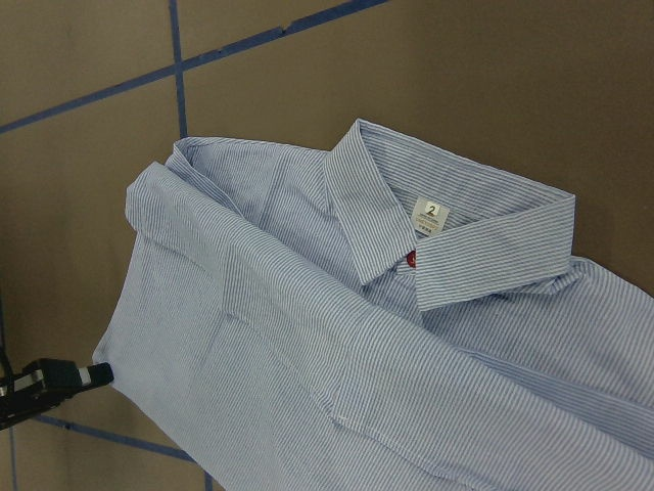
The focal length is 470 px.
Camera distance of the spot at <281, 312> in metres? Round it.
0.34 m.
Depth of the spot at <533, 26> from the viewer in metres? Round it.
0.30 m.
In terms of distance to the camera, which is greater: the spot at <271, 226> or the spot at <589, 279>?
The spot at <271, 226>.
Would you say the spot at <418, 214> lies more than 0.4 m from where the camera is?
Nope.
